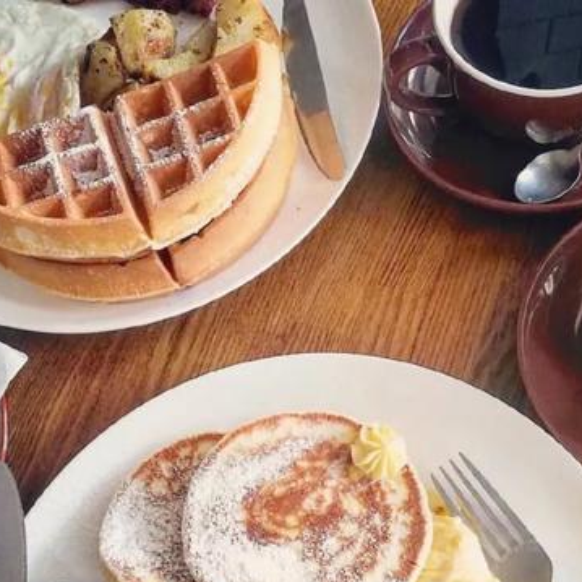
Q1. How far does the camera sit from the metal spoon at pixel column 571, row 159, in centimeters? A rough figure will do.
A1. 70 cm

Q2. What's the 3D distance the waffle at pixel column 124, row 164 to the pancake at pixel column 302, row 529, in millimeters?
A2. 204 mm

